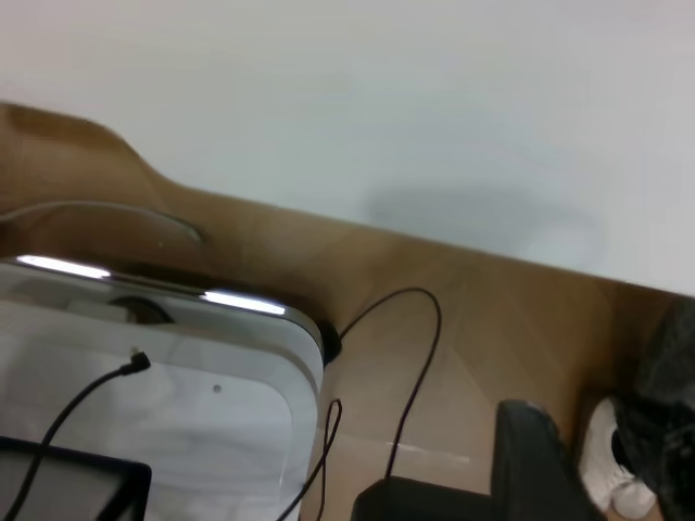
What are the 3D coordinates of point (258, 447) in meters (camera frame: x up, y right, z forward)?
(-0.190, -0.086, 0.693)

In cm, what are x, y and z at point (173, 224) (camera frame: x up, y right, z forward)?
(7.4, -29.8, 117.2)

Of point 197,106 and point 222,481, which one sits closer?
point 197,106

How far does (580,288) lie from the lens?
45.61 inches

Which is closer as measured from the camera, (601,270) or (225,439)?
(601,270)

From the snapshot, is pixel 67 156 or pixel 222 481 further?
pixel 67 156

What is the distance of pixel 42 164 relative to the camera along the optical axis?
115.8 centimetres

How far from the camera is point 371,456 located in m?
1.206

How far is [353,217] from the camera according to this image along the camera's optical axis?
39.6 centimetres

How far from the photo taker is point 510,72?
0.382 metres

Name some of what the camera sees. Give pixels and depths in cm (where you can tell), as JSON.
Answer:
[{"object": "white shoe", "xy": [620, 471]}, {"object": "white box", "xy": [164, 392], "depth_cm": 68.4}]

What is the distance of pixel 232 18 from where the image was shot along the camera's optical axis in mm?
377

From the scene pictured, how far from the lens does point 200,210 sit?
1.167 metres

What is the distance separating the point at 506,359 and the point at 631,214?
0.818 metres

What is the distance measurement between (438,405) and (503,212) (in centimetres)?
84.9

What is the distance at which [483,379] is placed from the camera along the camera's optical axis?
1184 mm

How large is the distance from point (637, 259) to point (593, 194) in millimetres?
48

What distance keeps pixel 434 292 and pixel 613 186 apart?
78.0cm
